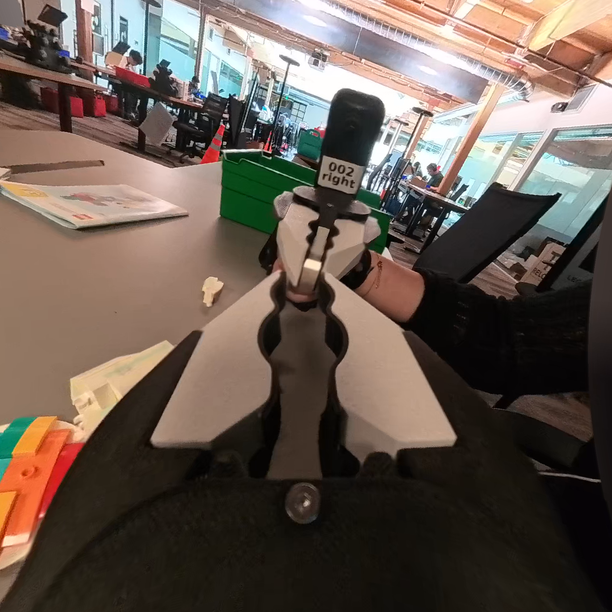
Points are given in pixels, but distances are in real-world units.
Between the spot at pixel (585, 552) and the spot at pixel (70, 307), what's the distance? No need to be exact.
Just about 42 centimeters.
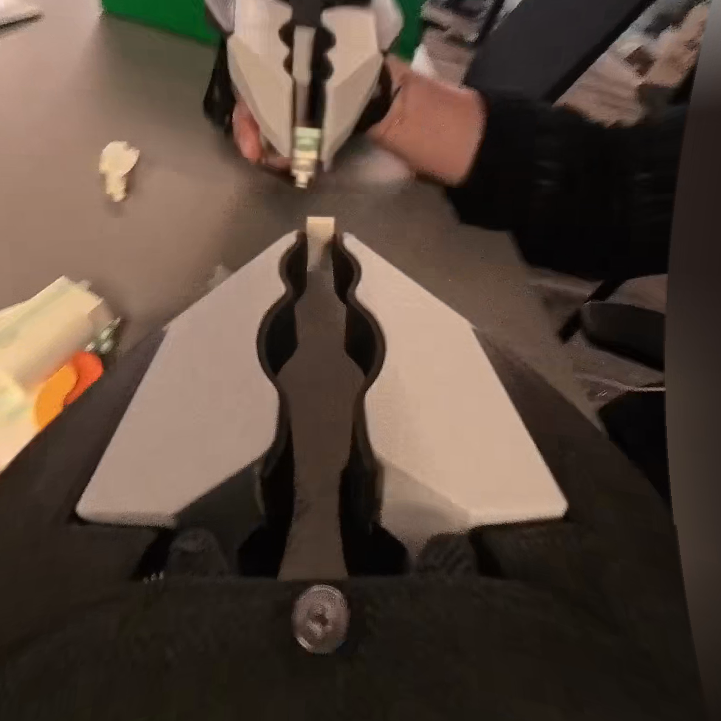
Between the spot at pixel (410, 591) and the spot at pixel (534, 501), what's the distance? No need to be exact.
Just about 2 centimeters.
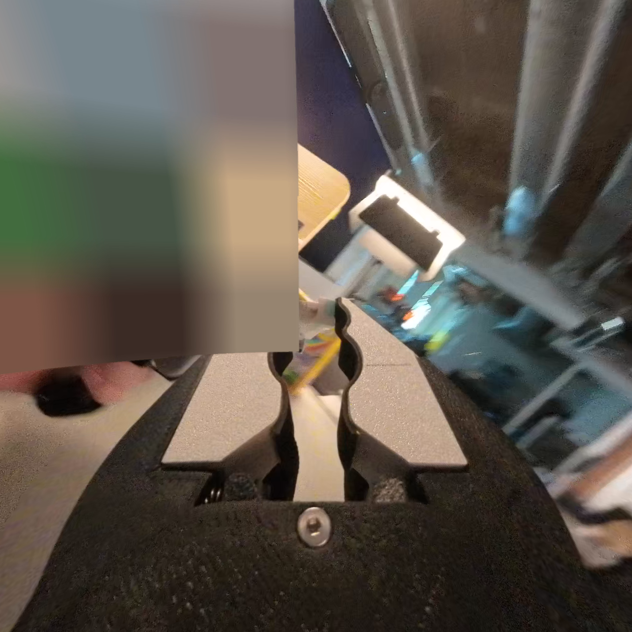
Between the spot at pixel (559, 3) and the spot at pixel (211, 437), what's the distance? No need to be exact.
Just about 252 centimeters.
